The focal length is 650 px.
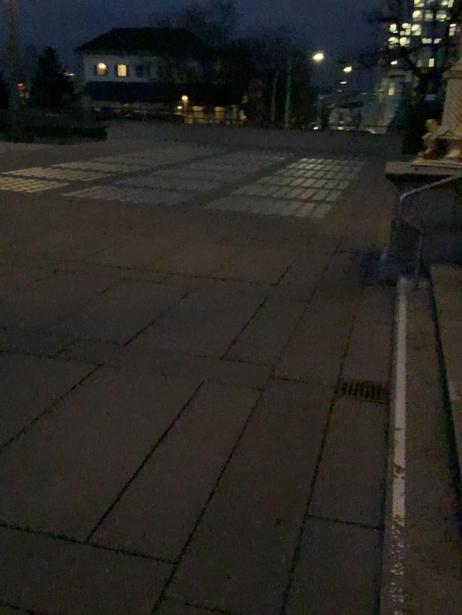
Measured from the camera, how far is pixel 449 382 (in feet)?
12.5

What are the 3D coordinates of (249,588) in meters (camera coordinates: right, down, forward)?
(0.07, 1.05, 2.44)

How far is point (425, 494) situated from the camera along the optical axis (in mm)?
2812

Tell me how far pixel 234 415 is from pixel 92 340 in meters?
1.49

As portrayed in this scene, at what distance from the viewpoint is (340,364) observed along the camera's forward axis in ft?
15.1

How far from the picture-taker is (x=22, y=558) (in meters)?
2.53

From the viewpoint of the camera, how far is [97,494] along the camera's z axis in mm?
2963

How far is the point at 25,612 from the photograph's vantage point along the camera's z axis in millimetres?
2272

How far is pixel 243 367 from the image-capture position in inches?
175

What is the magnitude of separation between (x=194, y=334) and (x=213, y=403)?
3.75 feet

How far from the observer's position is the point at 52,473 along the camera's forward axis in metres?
3.10

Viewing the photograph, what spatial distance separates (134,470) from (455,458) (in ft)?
5.00

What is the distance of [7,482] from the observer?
3010 mm

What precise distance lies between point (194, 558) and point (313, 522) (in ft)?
1.86

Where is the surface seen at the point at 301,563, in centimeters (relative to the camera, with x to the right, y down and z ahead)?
(28, 102, 258)

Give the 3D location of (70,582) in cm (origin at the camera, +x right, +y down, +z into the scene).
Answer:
(-60, 103, 242)

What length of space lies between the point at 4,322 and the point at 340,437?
109 inches

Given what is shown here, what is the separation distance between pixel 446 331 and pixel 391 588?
8.41ft
